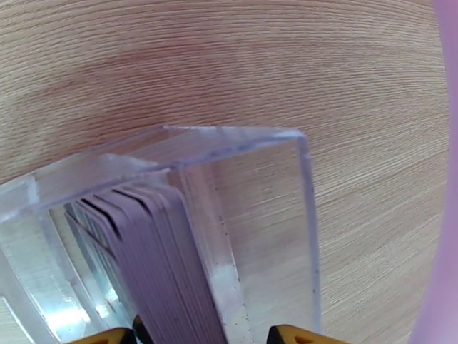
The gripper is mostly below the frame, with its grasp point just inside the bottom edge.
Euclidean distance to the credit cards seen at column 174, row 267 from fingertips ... 1.6 inches
